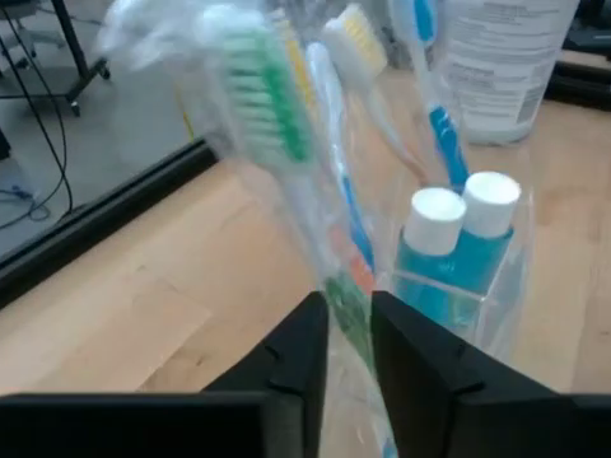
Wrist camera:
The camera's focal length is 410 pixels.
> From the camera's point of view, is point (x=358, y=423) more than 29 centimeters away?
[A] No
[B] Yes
[A]
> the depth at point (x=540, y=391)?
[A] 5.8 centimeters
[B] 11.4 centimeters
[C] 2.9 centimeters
[A]
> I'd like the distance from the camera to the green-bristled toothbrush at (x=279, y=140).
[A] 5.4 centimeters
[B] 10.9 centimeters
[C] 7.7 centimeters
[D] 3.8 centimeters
[B]
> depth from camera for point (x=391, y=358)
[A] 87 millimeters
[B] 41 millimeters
[A]
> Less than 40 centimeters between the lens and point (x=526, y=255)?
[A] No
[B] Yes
[B]
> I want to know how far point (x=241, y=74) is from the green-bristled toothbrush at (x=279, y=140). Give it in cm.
1.9 centimeters
